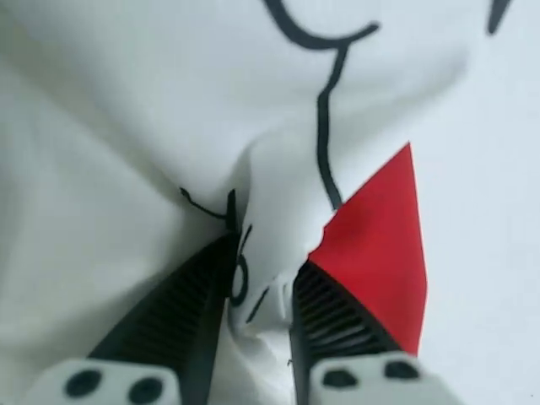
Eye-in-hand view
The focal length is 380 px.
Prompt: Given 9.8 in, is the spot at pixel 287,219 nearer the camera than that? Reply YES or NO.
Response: YES

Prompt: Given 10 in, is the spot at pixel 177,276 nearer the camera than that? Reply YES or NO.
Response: YES

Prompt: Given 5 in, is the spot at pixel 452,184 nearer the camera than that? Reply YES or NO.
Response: NO

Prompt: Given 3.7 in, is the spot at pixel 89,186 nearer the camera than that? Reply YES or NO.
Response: NO

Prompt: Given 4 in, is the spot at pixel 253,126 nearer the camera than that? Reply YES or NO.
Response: NO

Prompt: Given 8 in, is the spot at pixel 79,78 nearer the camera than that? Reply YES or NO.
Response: YES

